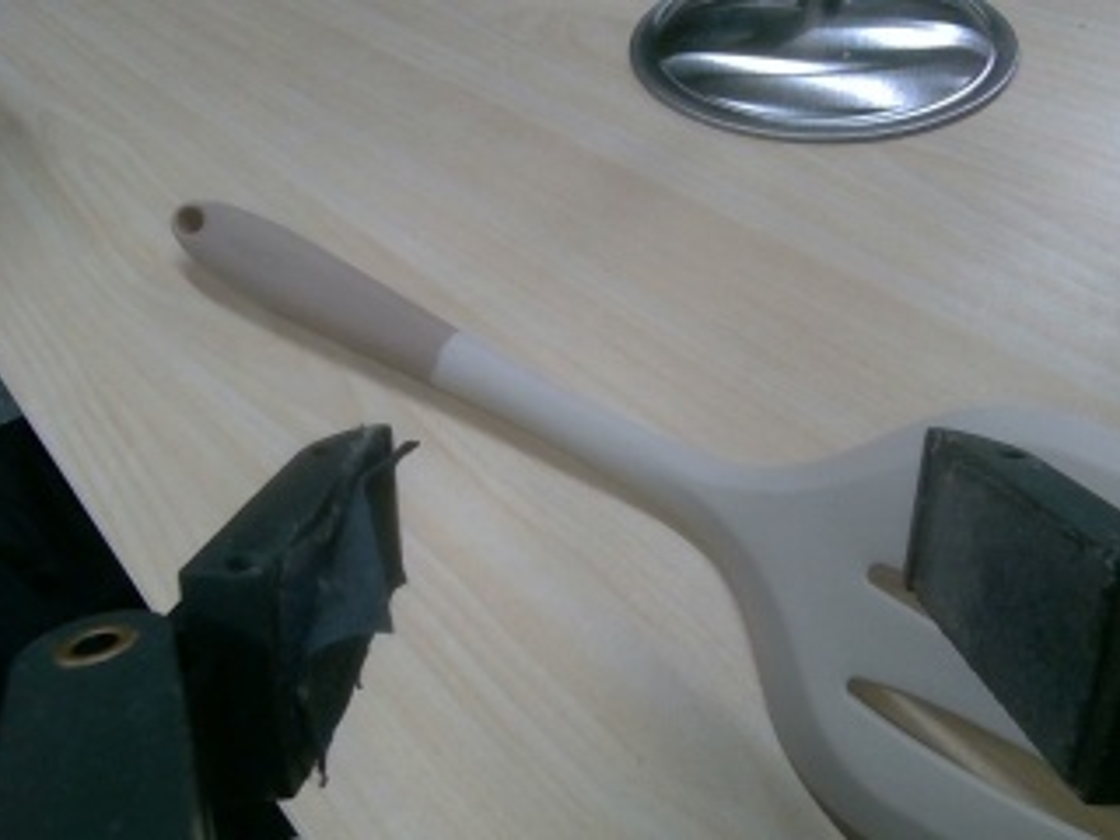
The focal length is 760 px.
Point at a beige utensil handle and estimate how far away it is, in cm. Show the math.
Location: (320, 288)
Opposite edges: (292, 320), (325, 254)
Apparent size = √((325 - 292)² + (320 - 254)²) = 74 px
Real size ≈ 2.1 cm
Distance = focal length × real size / apparent size = 760 × 2.1 / 74 = 21.6 cm
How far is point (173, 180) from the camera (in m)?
0.280
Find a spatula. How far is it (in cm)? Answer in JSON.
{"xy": [799, 526], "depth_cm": 16.7}
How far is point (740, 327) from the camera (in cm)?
20.7
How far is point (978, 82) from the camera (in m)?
0.267
